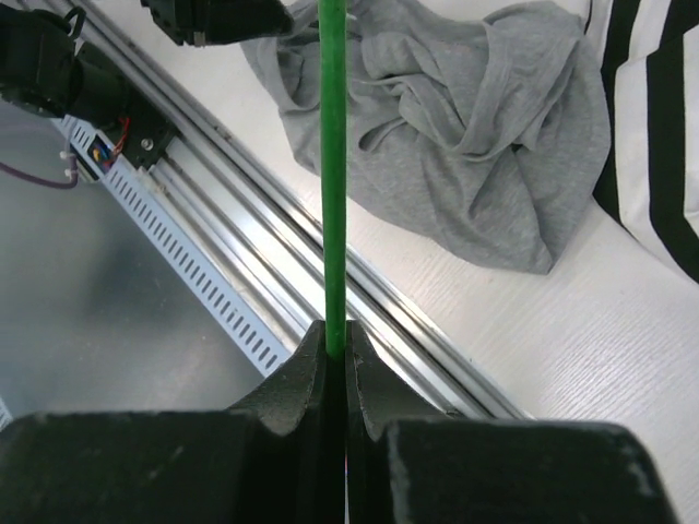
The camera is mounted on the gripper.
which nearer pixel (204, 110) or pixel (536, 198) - pixel (536, 198)
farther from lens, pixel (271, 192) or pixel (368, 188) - pixel (271, 192)
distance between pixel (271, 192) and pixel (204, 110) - 13.2 cm
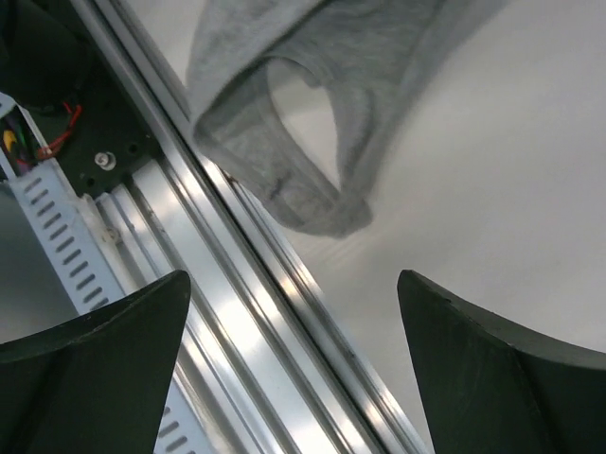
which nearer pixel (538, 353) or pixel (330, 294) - pixel (538, 353)
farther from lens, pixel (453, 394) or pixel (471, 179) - pixel (471, 179)
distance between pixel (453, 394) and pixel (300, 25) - 24.6 cm
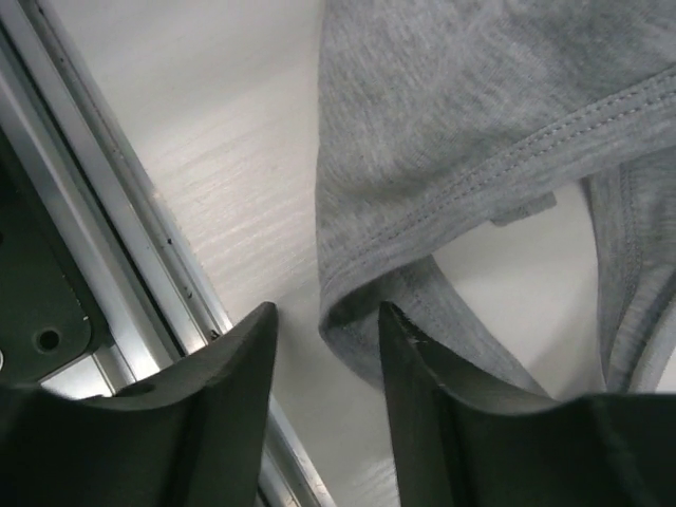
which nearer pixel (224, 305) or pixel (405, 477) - pixel (405, 477)
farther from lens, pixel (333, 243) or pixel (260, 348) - pixel (333, 243)
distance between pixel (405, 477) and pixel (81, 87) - 17.7 cm
